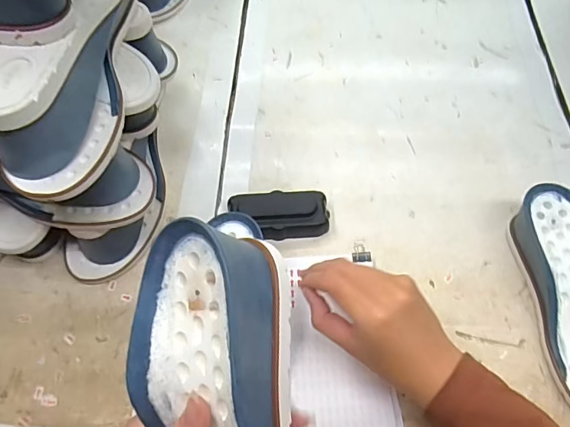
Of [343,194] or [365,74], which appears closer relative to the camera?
[343,194]

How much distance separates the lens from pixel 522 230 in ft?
1.47

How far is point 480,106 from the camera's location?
0.58m

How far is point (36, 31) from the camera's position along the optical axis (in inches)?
12.47

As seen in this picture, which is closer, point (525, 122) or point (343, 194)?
point (343, 194)

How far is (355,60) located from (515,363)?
1.407 feet

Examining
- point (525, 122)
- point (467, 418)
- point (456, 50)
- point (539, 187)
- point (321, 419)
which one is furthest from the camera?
point (456, 50)

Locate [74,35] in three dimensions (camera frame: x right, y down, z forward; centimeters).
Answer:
(-15.6, -13.2, 33.2)

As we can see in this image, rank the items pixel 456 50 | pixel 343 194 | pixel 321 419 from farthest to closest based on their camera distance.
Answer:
pixel 456 50 → pixel 343 194 → pixel 321 419

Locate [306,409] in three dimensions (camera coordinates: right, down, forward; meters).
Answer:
(0.018, 0.170, 0.387)

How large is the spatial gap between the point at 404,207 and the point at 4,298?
43.1 centimetres

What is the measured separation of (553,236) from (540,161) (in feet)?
0.47

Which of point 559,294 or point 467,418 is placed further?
point 559,294

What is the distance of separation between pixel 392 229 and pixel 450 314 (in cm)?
10.5

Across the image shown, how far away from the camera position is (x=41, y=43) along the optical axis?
12.72 inches

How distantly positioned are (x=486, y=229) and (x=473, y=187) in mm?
54

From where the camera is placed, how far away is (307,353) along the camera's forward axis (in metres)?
0.42

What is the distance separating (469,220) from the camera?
49.2 cm

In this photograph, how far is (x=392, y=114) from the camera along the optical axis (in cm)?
57.4

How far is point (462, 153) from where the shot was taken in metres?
0.54

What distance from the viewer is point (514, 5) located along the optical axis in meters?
0.69

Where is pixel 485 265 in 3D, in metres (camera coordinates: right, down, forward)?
(0.209, 0.055, 0.466)

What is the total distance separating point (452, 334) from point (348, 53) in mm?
405
